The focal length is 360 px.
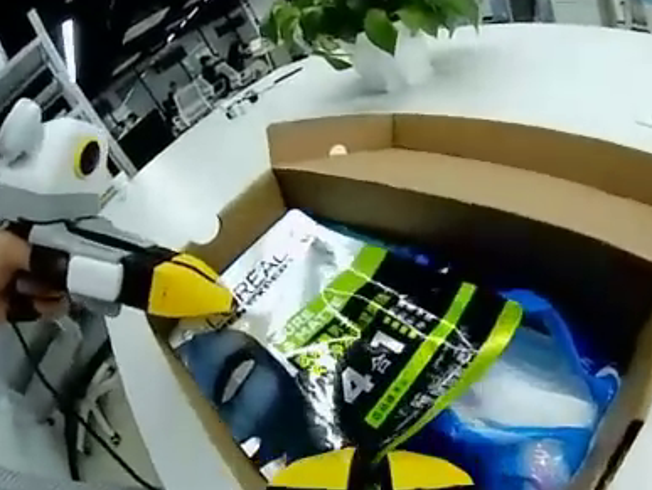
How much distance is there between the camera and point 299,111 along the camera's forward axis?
75.7 cm

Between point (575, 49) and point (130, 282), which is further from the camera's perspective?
point (575, 49)

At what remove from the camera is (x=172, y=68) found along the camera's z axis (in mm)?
5450

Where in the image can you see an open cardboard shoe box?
[501, 186]

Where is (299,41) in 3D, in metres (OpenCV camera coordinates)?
(-0.058, -0.372, 0.570)

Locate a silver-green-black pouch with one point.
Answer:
(368, 344)

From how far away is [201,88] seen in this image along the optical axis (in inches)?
197.53

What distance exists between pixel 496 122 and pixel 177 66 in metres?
6.73

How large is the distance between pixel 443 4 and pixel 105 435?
2170 millimetres

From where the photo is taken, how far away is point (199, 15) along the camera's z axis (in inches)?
202.33

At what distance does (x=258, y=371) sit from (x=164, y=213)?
64.2 cm

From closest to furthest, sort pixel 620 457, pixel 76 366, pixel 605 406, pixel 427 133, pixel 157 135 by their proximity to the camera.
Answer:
pixel 620 457, pixel 605 406, pixel 427 133, pixel 76 366, pixel 157 135

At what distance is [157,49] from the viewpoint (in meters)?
5.17

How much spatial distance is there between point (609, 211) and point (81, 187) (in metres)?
0.32

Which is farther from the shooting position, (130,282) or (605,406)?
(130,282)

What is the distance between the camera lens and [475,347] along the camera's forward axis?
0.411ft

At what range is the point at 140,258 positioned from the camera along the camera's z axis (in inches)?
7.09

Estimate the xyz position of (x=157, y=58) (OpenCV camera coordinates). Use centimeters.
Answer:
(-307.7, -343.0, 524.3)

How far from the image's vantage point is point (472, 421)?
4.35 inches
